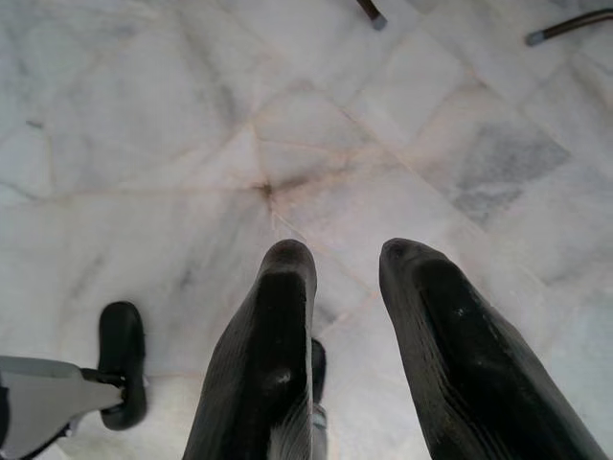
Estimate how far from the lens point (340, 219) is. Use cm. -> 70.8cm
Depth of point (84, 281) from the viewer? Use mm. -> 680mm
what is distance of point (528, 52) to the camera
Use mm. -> 856mm
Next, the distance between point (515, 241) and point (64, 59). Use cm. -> 98.7cm
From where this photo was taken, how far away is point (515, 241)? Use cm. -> 70.7cm
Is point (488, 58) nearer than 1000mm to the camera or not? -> yes
